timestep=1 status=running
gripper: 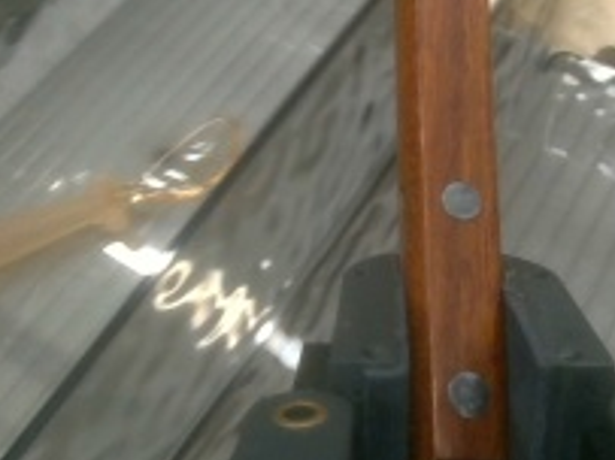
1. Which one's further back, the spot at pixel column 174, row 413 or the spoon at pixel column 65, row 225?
spoon at pixel column 65, row 225
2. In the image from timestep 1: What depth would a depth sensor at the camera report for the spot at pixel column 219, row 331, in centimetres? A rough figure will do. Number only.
20
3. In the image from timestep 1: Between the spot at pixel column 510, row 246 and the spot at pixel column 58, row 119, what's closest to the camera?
spot at pixel column 510, row 246
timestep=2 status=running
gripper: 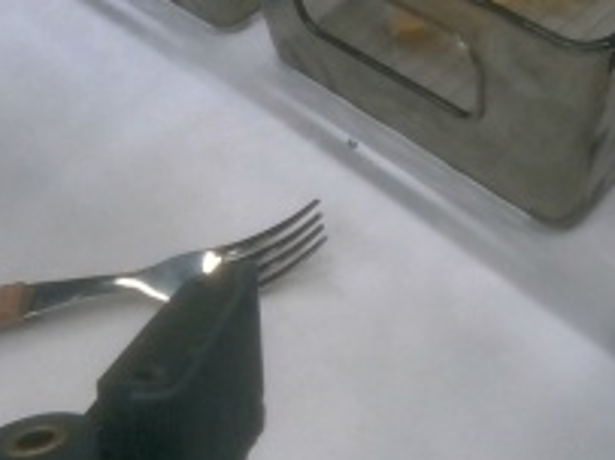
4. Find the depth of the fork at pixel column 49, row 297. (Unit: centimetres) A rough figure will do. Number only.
23
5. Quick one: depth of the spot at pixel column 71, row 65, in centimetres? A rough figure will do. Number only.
32
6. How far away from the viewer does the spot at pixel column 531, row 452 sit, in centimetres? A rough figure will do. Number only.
17
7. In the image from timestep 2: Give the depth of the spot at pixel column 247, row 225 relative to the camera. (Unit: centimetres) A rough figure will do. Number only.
24
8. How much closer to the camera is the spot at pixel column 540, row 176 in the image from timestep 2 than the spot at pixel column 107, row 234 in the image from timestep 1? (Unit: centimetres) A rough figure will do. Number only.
6
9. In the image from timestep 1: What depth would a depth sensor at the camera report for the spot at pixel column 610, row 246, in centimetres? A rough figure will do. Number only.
23
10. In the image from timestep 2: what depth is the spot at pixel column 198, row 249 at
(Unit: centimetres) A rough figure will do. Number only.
24
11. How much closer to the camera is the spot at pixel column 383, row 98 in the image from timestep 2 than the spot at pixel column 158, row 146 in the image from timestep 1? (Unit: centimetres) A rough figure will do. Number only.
4
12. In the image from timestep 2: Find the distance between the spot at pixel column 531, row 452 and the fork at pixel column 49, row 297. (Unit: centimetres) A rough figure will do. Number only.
16
